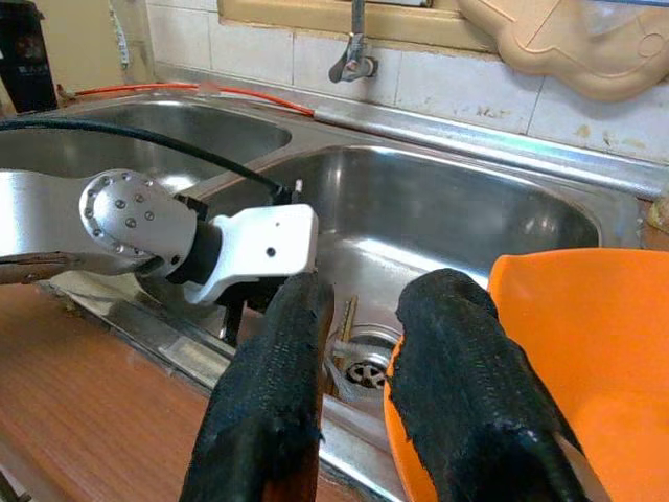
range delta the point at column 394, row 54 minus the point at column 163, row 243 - 333 mm.
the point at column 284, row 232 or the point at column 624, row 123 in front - The point at column 284, row 232.
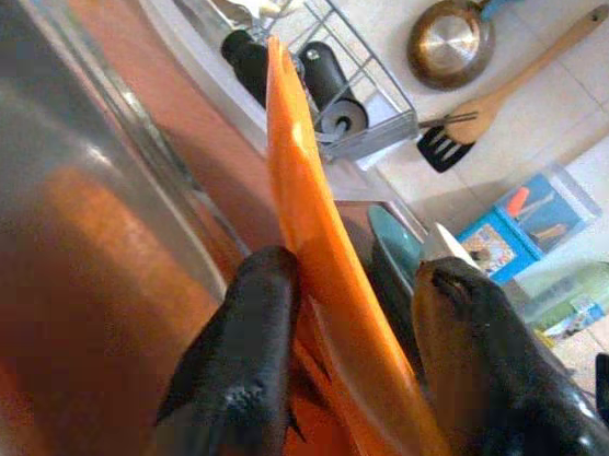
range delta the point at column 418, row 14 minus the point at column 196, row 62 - 408 mm.
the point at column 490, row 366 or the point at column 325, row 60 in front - The point at column 490, row 366.
